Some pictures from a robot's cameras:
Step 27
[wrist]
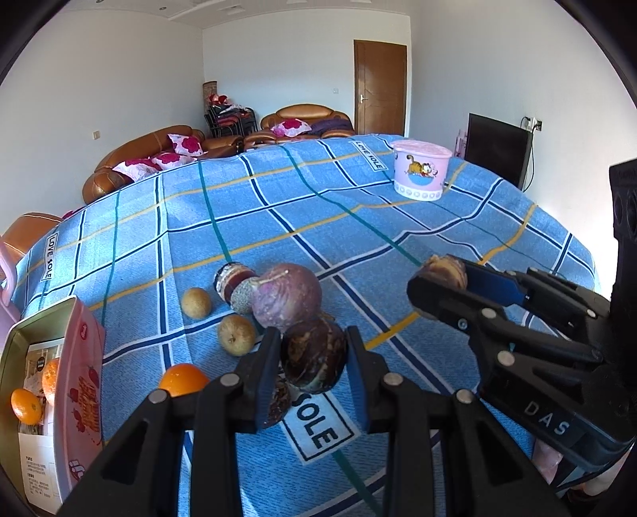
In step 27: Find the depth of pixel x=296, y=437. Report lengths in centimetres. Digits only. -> 11
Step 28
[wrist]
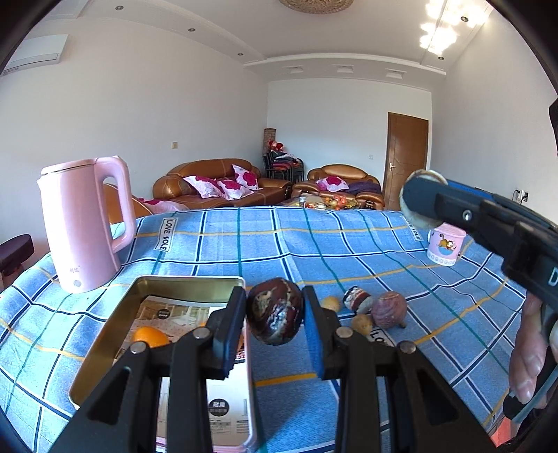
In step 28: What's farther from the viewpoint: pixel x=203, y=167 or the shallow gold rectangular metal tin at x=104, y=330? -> pixel x=203, y=167
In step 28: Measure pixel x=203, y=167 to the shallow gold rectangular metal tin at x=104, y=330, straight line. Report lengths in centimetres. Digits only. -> 284
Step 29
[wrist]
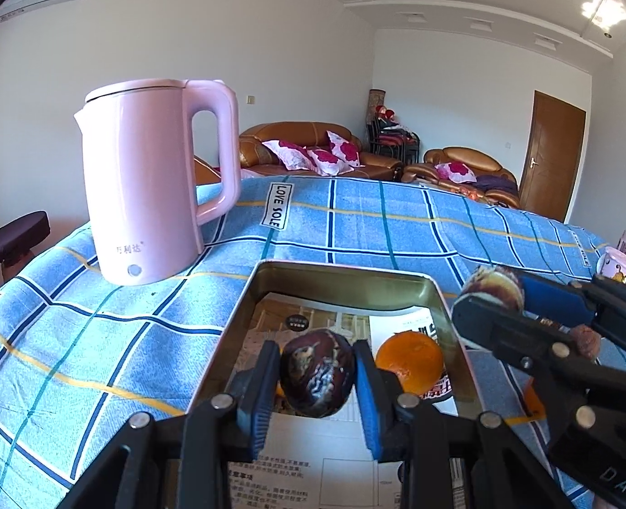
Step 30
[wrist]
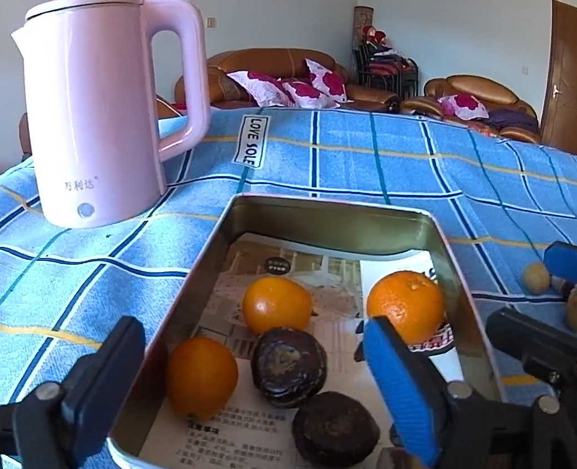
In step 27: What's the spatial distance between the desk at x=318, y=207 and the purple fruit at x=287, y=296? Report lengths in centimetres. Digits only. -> 20
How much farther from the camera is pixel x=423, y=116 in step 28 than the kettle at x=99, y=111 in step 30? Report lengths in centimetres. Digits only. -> 270
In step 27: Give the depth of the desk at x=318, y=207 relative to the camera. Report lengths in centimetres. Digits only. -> 32
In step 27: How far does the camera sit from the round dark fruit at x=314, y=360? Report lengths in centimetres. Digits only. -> 10
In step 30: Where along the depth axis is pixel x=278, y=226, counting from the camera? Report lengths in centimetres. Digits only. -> 26
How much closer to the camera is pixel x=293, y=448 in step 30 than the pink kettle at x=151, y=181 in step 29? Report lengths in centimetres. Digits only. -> 11
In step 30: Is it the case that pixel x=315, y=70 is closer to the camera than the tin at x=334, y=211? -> no
